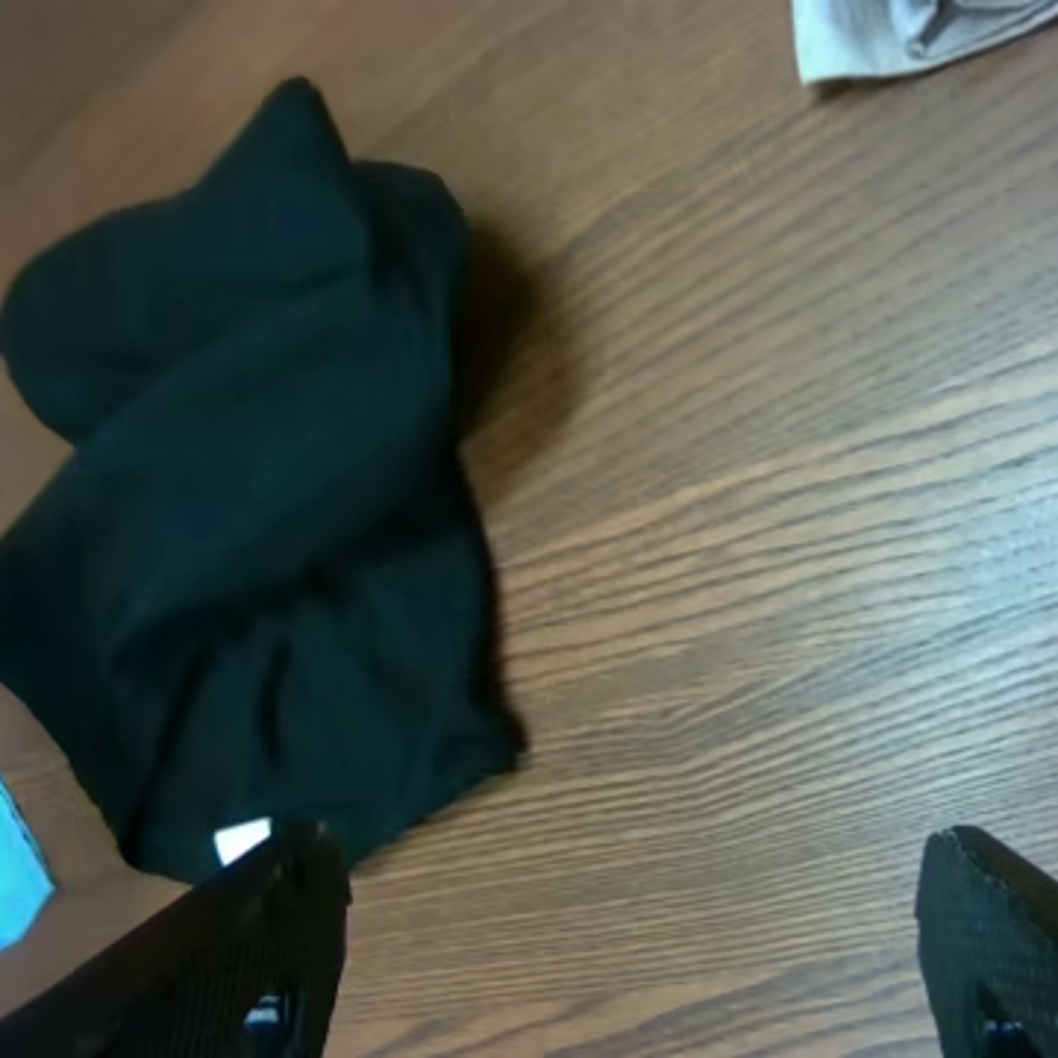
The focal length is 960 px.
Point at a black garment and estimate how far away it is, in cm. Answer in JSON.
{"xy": [221, 606], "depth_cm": 39.7}
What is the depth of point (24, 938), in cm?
51.2
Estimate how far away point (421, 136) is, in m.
0.432
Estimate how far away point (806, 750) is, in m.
0.313
